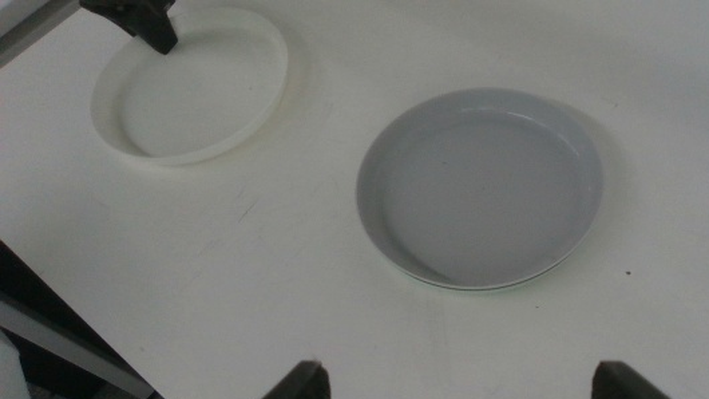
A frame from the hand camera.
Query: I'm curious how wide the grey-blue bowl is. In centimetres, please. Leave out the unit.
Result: 18.4
